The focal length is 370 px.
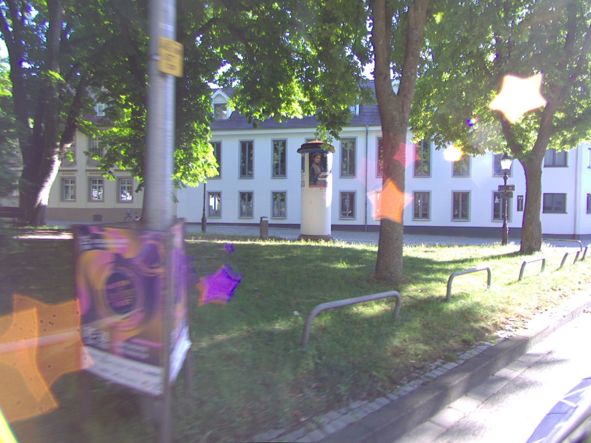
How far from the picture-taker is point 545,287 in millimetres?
6936

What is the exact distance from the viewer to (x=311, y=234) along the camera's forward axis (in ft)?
51.3

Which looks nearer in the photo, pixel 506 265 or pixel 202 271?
pixel 202 271

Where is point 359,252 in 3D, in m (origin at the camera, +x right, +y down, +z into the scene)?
(1.70, 0.79, 9.89)

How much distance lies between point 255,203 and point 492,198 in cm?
1602

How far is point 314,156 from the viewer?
51.2 ft

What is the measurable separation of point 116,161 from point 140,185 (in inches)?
105

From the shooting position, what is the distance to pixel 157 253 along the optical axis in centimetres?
718

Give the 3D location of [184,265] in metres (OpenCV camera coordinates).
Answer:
(-1.98, 0.75, 6.42)

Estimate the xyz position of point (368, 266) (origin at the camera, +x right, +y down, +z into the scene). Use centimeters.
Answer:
(156, 94, 801)

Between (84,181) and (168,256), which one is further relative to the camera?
(84,181)

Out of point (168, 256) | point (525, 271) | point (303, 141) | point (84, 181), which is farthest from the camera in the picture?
point (84, 181)

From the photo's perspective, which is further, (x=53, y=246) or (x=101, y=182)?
(x=101, y=182)

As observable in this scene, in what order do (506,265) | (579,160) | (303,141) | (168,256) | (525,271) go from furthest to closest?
1. (579,160)
2. (303,141)
3. (506,265)
4. (525,271)
5. (168,256)

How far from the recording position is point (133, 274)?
5.51m

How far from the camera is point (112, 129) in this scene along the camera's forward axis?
15.0 metres

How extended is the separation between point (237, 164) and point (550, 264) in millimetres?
20970

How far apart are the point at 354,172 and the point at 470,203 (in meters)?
7.92

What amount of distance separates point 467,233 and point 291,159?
12868mm

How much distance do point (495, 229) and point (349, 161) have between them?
34.3ft

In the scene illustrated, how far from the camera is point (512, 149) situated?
13.7 metres

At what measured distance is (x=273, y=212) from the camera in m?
27.0

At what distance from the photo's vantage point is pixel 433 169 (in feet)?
82.9
